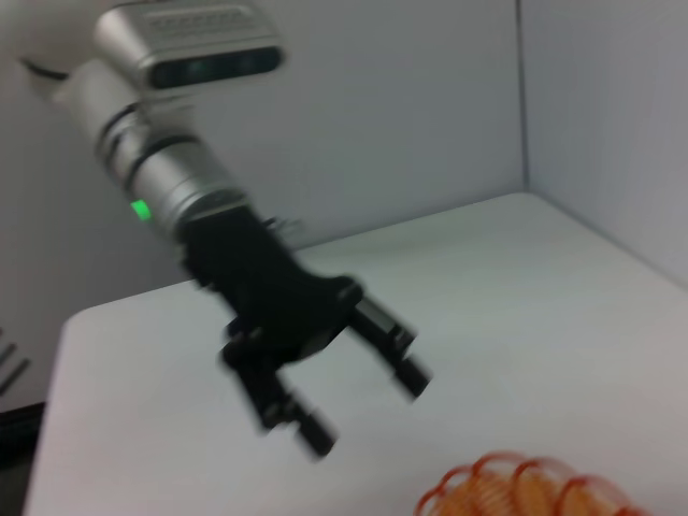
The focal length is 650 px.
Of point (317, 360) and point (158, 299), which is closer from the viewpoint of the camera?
point (317, 360)

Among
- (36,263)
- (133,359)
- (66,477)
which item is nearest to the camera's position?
(66,477)

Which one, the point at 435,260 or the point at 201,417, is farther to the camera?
the point at 435,260

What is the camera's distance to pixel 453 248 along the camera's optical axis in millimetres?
736

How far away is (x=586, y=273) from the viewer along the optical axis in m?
0.639

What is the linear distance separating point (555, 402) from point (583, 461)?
61 mm

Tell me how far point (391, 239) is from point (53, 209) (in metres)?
0.399

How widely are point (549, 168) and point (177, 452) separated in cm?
54.2

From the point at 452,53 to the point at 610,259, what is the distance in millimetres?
291

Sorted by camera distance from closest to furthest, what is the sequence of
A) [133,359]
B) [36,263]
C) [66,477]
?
1. [66,477]
2. [133,359]
3. [36,263]

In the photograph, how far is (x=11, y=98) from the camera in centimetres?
70.3

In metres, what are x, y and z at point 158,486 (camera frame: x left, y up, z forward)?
(0.144, -0.170, 0.493)

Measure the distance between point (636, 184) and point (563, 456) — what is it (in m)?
0.317

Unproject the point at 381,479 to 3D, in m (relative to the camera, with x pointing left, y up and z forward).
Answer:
(-0.021, -0.154, 0.455)

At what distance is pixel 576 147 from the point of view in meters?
0.729

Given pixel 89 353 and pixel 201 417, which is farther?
pixel 89 353

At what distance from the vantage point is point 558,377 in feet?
1.688

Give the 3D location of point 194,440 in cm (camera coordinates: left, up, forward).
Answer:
(12.8, -14.7, 53.2)

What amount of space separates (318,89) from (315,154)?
7.3cm

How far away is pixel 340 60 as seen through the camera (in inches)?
28.02

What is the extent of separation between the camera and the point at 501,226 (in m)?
0.762

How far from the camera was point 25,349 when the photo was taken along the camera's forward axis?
33.20 inches

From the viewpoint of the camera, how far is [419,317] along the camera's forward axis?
2.057 feet
